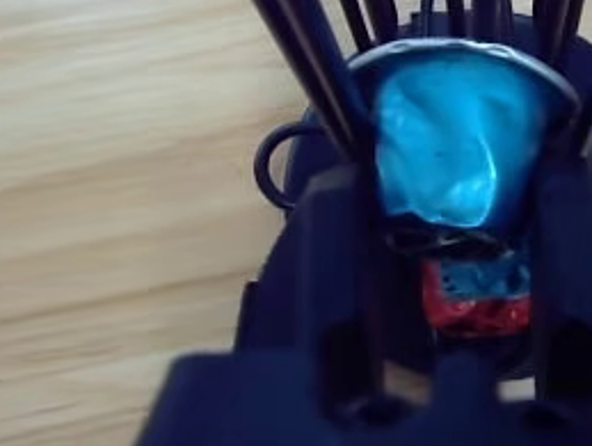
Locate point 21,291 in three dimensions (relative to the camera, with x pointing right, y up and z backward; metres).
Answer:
(-0.077, -0.019, -0.221)

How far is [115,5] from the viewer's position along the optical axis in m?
0.240

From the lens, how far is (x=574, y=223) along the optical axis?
0.087m

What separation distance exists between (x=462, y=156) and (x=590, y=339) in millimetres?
39

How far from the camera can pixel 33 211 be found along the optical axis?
22.7 centimetres

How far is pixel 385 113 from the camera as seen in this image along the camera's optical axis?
0.108 m

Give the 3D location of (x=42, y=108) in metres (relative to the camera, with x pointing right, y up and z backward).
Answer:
(-0.077, 0.036, -0.236)

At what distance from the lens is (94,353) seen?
0.210 m

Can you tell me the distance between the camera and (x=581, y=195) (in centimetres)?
9.2

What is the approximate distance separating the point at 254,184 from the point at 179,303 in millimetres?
40

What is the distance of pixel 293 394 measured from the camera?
64 mm

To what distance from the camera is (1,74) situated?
243 mm

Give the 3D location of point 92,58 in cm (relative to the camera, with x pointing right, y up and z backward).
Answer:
(-6.3, 5.3, -23.7)

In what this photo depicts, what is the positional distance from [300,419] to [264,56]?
17.6 cm

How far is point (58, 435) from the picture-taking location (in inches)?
8.14

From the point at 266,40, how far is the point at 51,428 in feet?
0.420
